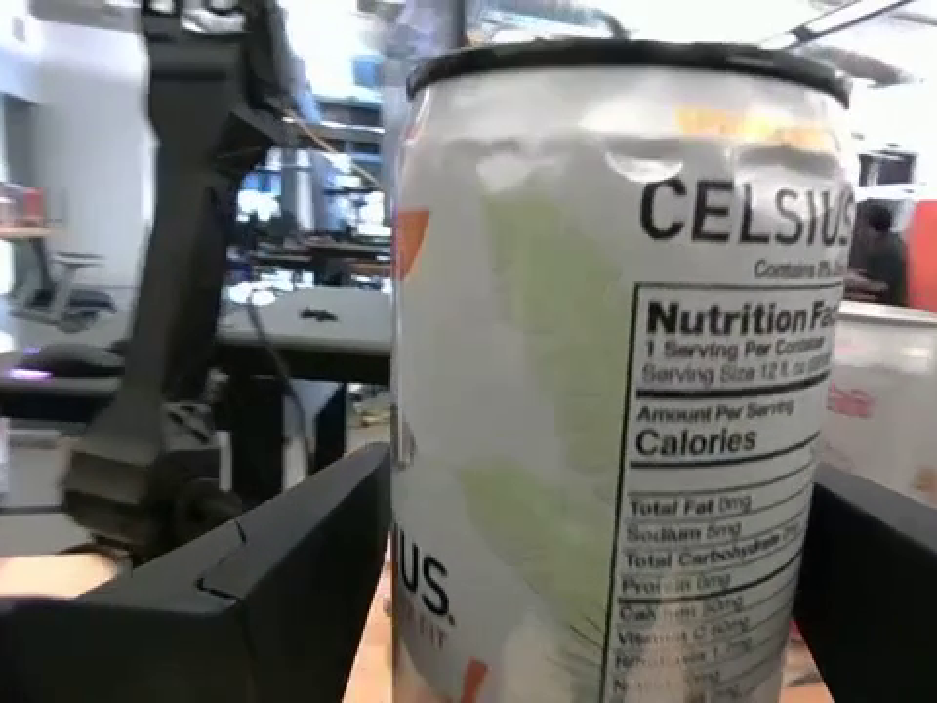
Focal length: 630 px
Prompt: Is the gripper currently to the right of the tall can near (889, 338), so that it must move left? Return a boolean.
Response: false

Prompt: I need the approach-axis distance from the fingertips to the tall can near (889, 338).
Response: approximately 9.7 centimeters

